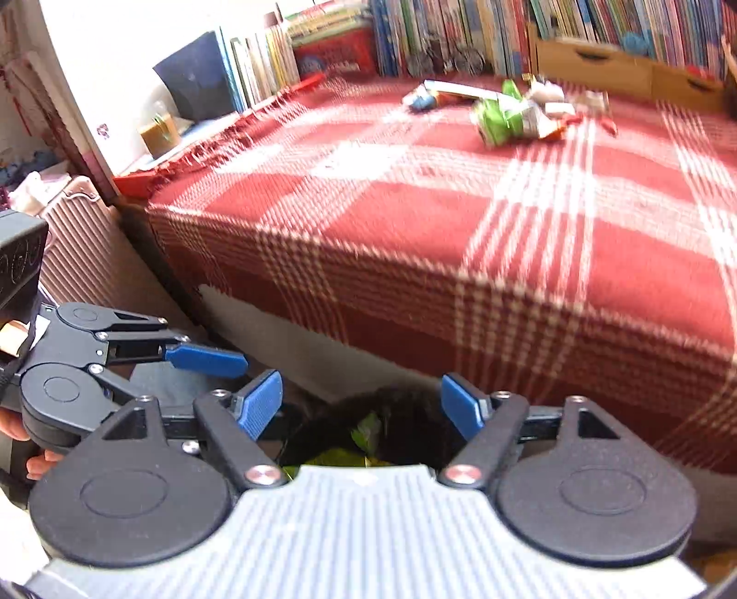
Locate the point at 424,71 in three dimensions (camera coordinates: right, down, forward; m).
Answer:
(0.135, -0.493, 0.641)

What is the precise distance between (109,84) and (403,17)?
687 millimetres

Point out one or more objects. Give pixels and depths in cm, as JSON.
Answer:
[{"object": "pink ribbed suitcase", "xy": [83, 243], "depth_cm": 55.3}, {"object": "bed", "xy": [430, 184], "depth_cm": 29.6}]

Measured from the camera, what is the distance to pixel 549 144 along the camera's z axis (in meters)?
0.310

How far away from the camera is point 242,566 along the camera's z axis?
0.033m

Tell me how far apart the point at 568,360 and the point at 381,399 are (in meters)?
0.307

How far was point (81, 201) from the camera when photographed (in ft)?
1.729

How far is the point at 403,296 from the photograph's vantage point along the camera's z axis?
0.854 ft

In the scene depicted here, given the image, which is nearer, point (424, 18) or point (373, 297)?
point (373, 297)

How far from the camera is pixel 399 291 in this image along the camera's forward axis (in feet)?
0.850

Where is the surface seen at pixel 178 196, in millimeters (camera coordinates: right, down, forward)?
(-269, -139, 431)

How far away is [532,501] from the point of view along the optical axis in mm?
43

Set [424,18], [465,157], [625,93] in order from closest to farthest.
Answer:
[465,157] → [625,93] → [424,18]

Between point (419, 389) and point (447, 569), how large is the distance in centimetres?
45.6

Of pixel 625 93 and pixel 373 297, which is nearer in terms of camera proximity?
pixel 373 297

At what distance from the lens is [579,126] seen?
12.98 inches

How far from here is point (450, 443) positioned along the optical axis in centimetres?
43.7

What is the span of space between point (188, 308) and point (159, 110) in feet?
1.806
